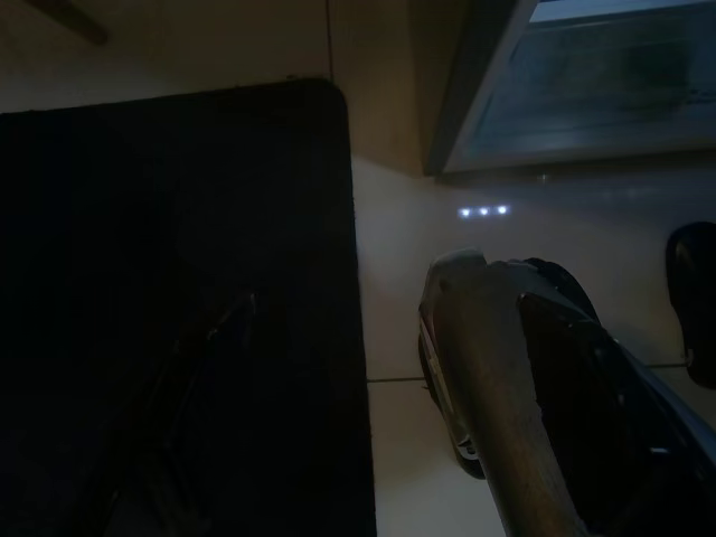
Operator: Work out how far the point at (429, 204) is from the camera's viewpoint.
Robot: 56.0 cm
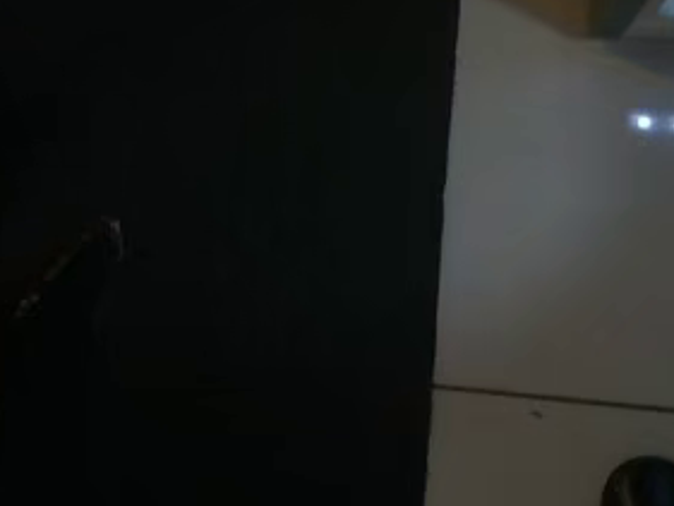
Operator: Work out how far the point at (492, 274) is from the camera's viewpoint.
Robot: 66.9 cm
